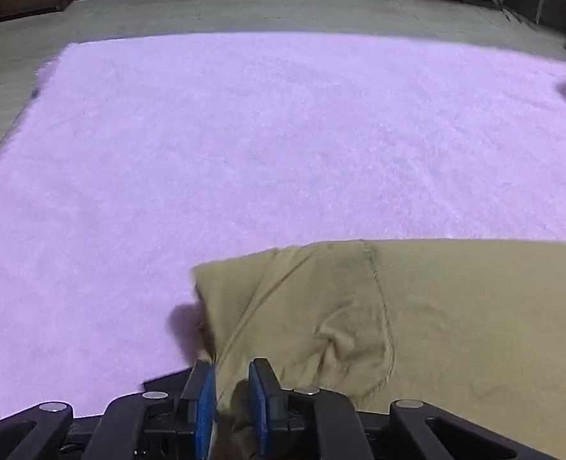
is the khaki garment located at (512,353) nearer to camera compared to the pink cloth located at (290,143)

Yes

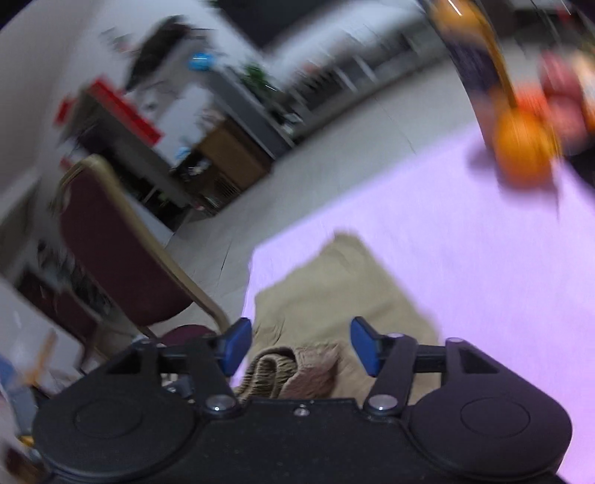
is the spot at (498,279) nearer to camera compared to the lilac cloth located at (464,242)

Yes

